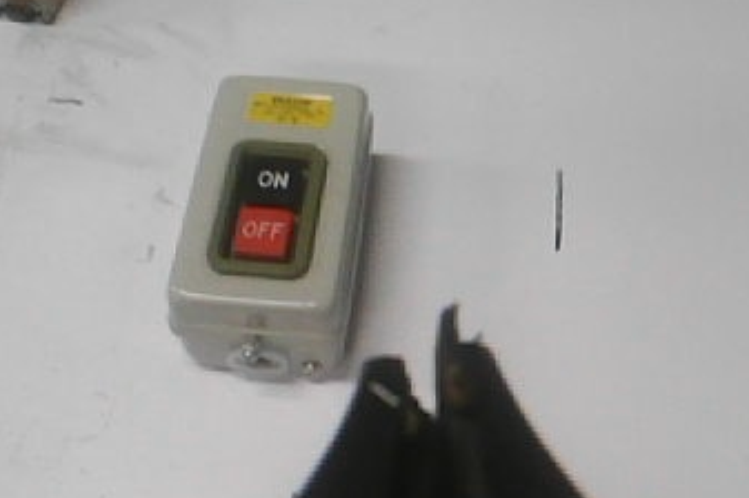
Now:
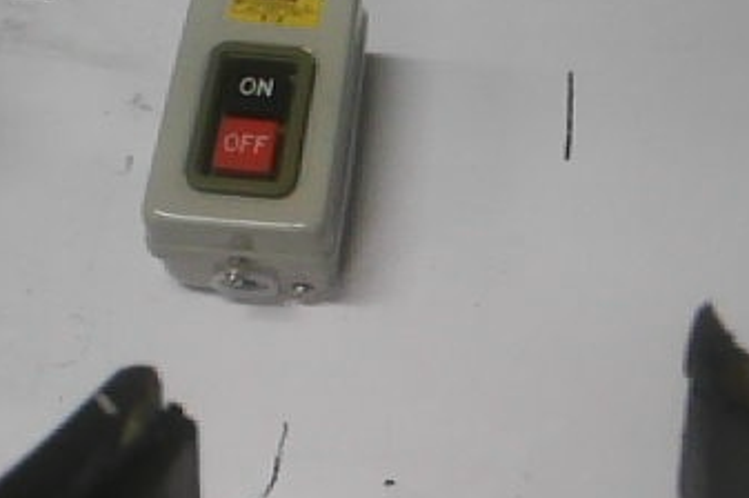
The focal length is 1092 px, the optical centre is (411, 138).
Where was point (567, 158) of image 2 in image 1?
[557, 249]
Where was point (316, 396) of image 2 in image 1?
hidden
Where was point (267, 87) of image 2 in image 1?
[283, 180]
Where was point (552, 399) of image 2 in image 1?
hidden
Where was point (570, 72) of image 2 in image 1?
[559, 171]
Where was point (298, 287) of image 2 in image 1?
[308, 365]
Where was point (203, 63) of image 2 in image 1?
[225, 158]
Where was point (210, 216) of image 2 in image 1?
[229, 294]
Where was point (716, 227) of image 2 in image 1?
[696, 314]
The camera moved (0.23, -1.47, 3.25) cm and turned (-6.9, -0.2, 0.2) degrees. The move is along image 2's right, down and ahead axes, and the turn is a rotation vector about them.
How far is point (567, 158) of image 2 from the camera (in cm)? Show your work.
Match in image 1: (557, 249)
Lens distortion: small
Without the rotation = (557, 249) rotated by (6.9, 0.2, -0.2) degrees = (560, 117)
Disparity in y = 117 - 158 = -41 px
Pixels from centre = 117 - 138 = -21 px
Depth = (focal length * move down - pixels from centre * move ahead) / disparity = (1092 * (-1.47) - (-21) * 3.25) / (-41) = (-1605.24 - (-68.25)) / (-41) = -1536.99 / (-41) = 37.5 cm
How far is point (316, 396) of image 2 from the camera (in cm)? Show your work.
Match in image 1: hidden, so can't triangulate
Depth ≈ 33.9 cm
